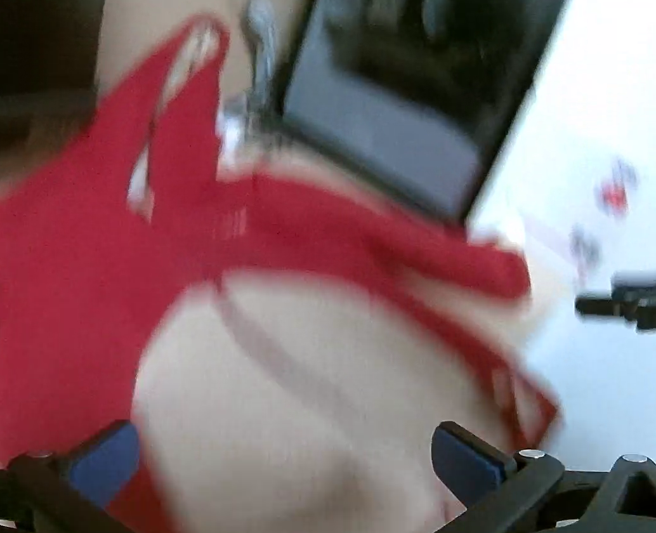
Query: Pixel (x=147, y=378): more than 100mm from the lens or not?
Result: Yes
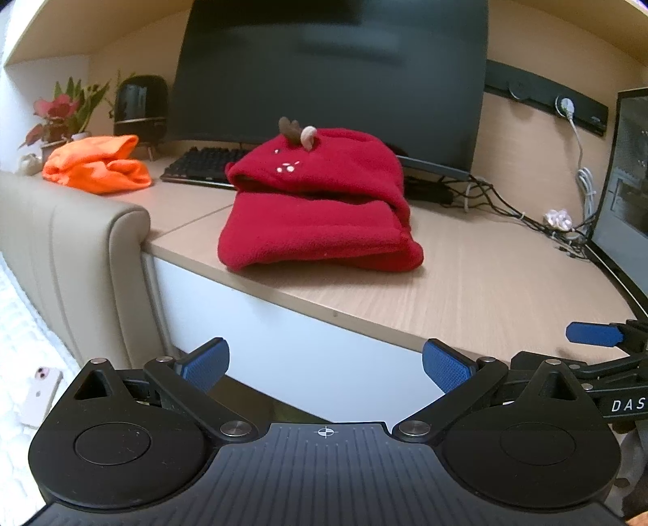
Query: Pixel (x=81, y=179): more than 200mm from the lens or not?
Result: Yes
